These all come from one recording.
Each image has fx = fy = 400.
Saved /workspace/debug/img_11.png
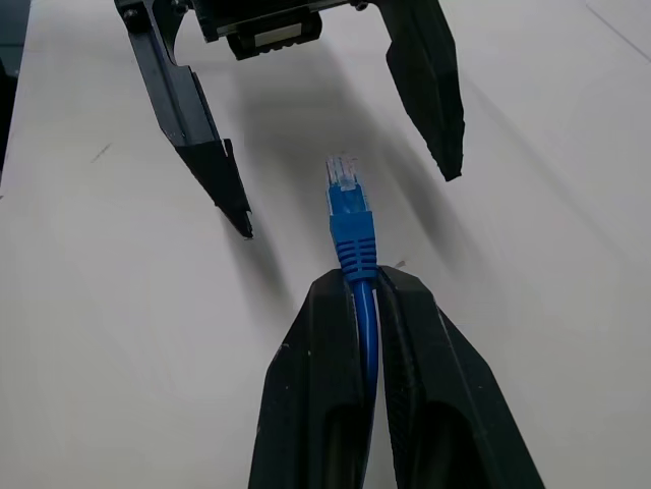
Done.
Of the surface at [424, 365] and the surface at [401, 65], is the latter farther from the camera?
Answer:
Yes.
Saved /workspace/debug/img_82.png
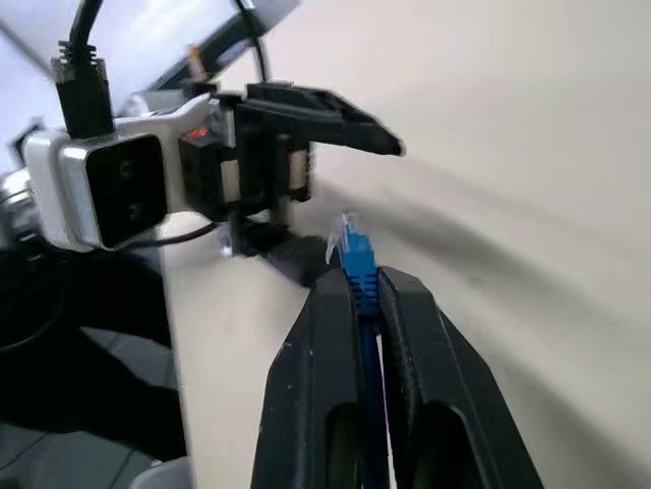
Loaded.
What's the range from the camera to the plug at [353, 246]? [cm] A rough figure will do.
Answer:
10 centimetres.
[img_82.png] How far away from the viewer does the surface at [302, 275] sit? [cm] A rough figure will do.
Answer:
18 centimetres.
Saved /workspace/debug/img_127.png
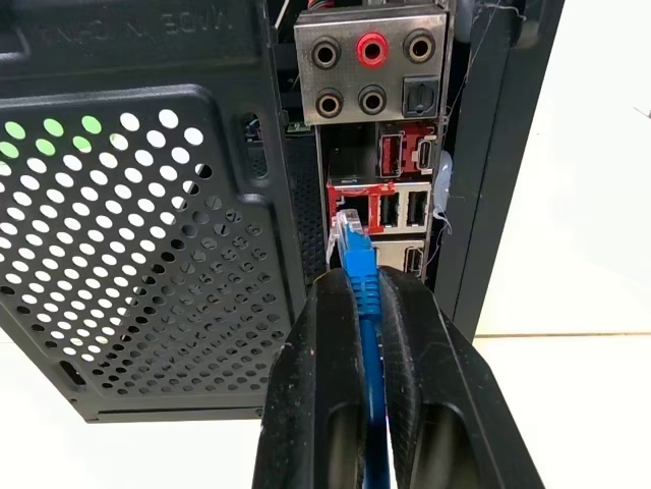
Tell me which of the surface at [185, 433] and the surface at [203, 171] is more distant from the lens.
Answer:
The surface at [185, 433].
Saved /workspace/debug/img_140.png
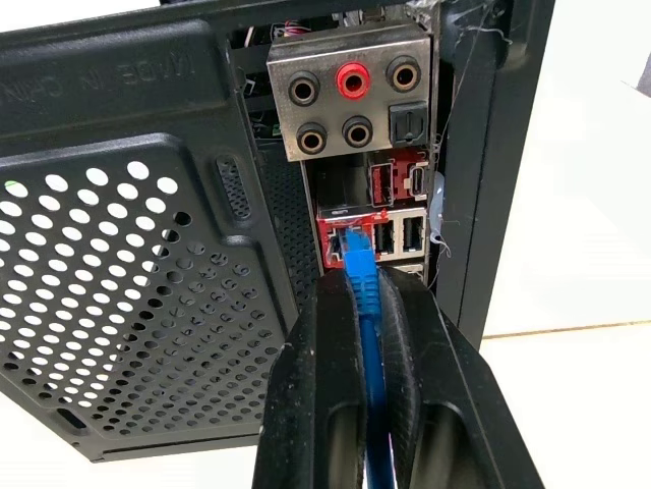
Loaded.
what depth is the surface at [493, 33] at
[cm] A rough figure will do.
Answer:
9 centimetres.
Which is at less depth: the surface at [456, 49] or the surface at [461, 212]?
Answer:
The surface at [456, 49].
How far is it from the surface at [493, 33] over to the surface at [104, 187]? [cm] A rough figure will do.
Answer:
10 centimetres.
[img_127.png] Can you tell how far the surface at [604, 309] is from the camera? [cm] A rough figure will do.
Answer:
23 centimetres.
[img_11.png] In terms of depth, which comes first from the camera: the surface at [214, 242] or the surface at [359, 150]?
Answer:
The surface at [214, 242].
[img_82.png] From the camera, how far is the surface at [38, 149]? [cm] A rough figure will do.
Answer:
15 centimetres.
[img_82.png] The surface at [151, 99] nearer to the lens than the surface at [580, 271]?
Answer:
No.
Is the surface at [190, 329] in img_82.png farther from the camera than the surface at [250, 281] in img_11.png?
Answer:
Yes.
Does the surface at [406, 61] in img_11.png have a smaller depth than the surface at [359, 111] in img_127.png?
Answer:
No.
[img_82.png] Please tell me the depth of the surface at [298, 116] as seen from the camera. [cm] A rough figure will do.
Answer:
15 centimetres.
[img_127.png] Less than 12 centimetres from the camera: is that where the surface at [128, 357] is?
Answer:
No.
